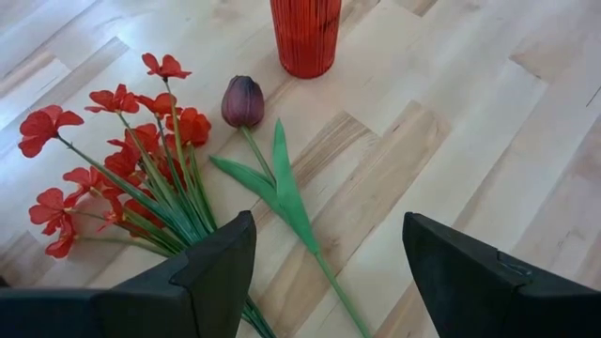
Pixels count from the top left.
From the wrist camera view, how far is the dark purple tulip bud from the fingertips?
Approximately 16.2 centimetres

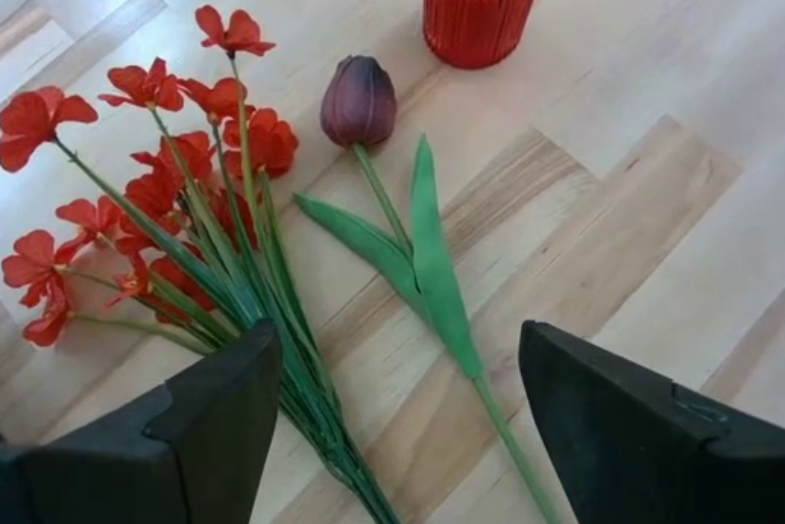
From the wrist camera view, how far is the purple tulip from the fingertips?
Approximately 14.2 centimetres

